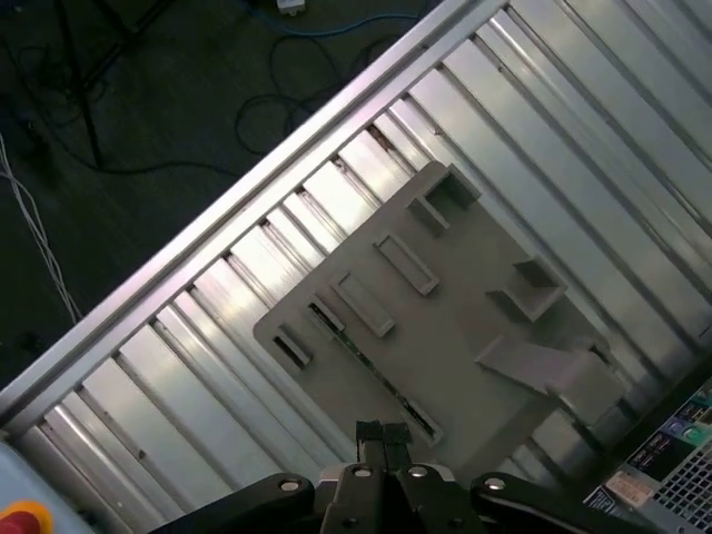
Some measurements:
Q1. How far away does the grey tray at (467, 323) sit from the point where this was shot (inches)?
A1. 14.0 inches

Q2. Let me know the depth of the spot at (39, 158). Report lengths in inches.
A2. 46.9 inches

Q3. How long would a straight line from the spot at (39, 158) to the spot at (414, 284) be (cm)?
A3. 128.4 centimeters

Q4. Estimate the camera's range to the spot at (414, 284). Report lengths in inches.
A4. 13.7 inches

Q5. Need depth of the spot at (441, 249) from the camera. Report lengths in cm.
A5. 35.7 centimeters

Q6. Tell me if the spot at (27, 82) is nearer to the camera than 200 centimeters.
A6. Yes

